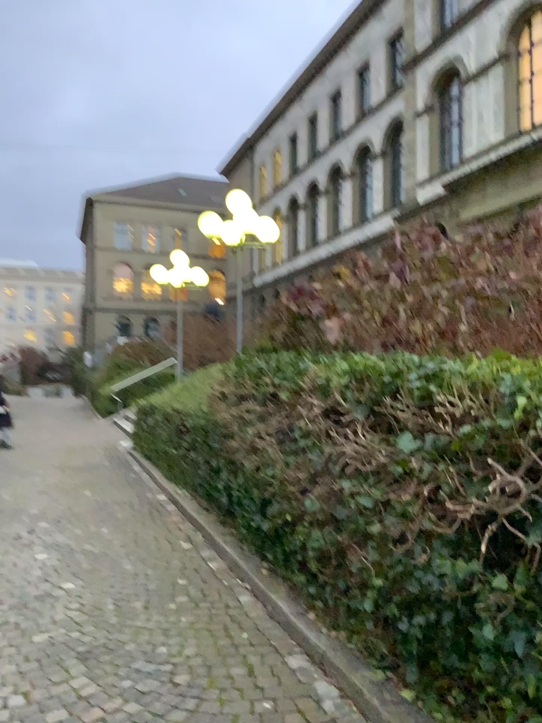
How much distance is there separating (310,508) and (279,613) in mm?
793

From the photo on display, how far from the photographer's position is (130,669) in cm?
291

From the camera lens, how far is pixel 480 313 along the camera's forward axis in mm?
3629

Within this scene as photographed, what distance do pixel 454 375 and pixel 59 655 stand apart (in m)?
2.45

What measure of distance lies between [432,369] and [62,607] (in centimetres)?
275

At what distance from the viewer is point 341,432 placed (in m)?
3.24

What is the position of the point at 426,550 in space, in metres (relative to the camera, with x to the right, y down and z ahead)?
(0.64, 0.80, 2.43)

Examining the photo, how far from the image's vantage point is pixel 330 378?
137 inches

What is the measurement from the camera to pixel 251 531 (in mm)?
4277

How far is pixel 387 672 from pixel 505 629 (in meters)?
0.84

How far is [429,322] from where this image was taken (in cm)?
393

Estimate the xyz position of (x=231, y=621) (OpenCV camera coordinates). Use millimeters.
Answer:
(-226, 1576, 3520)

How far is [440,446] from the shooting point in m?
2.49

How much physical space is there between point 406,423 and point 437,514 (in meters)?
0.42

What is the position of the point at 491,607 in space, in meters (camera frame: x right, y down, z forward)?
(0.79, 0.91, 2.14)

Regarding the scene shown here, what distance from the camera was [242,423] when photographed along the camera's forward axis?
4.80m

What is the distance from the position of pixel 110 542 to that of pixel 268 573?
152 cm

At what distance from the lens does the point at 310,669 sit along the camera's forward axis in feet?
9.22
